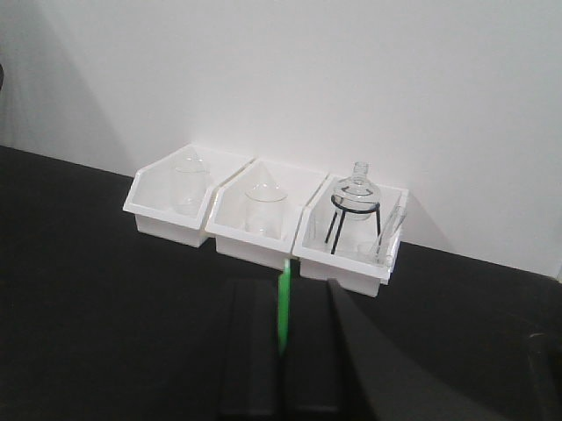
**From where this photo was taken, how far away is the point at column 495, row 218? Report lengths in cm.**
80.6 centimetres

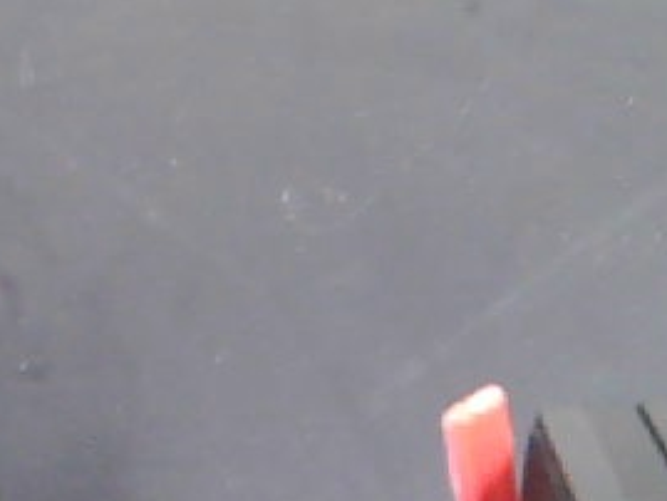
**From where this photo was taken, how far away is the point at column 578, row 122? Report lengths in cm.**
29.3 centimetres

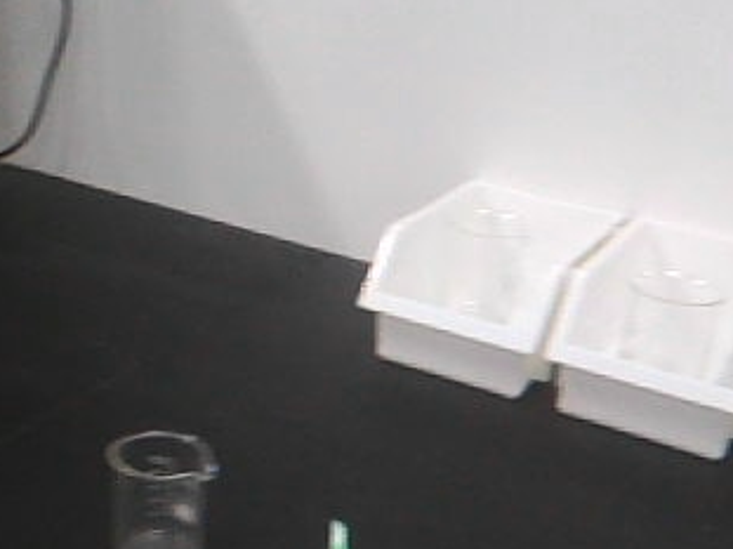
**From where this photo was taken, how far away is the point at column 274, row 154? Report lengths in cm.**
126.3 centimetres

